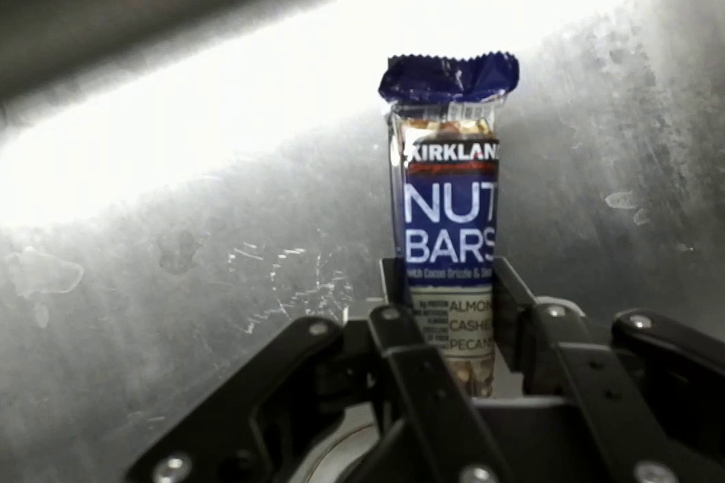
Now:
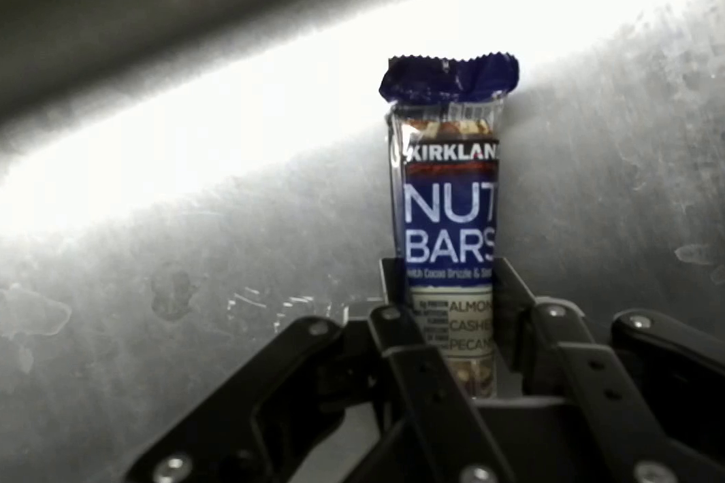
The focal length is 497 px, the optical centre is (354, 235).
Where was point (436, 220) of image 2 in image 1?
moved
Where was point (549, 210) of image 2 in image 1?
[503, 167]
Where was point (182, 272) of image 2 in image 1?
[186, 231]
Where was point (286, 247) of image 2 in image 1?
[279, 206]
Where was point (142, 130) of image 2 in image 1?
[145, 104]
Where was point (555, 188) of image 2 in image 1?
[508, 149]
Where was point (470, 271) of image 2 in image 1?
moved
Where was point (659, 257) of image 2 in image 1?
[593, 204]
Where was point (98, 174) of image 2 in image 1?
[105, 145]
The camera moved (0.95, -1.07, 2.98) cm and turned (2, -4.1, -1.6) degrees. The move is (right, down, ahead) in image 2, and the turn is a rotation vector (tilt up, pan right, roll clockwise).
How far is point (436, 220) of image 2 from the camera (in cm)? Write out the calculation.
Match in image 1: it moved, so can't triangulate
Estimated depth ≈ 15.3 cm
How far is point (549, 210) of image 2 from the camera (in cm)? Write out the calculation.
Match in image 1: (503, 167)
Lens distortion: small
With the camera's turn undone = (503, 167) rotated by (-2, 4.1, 1.6) degrees = (544, 188)
Parallax in y = 188 - 210 = -22 px
Pixels from centre = 188 - 235 = -47 px
Depth = (focal length * move down - pixels from centre * move ahead) / parallax = (497 * (-1.07) - (-47) * 2.98) / (-22) = (-531.79 - (-140.06)) / (-22) = -391.73 / (-22) = 17.8 cm
